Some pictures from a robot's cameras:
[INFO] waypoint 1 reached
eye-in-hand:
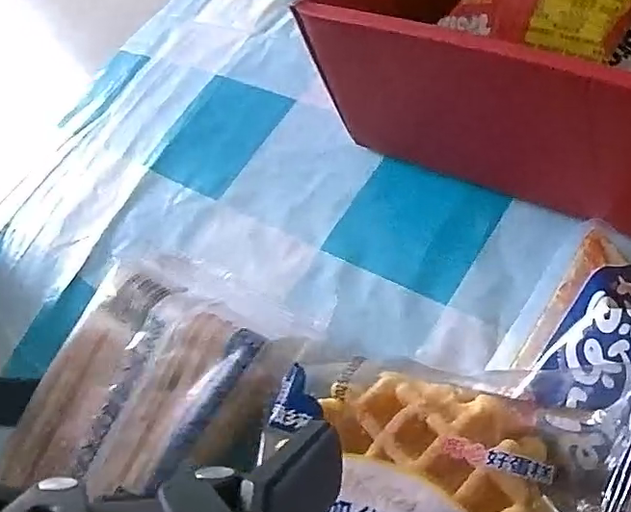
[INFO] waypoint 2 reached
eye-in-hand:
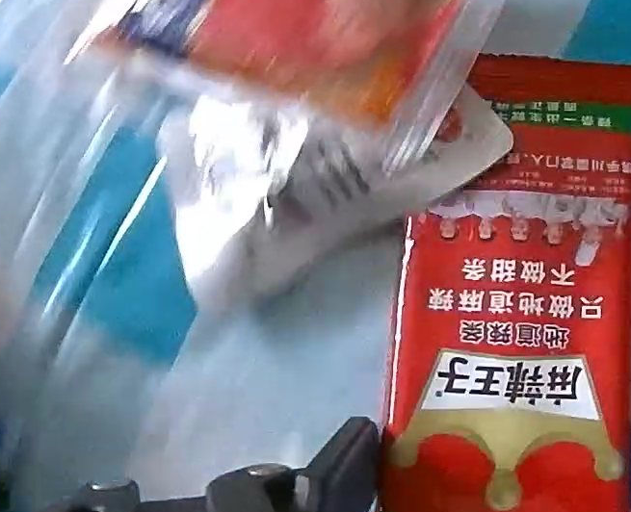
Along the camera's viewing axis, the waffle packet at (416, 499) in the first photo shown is 15.7 cm out.
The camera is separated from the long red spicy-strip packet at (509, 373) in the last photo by 13.7 cm.
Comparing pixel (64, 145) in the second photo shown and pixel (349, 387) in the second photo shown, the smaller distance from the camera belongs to pixel (349, 387) in the second photo shown.
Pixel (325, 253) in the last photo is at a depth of 18.2 cm.
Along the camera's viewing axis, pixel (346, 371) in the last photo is 17.4 cm out.
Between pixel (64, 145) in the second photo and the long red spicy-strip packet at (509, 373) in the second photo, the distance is 15.4 cm.
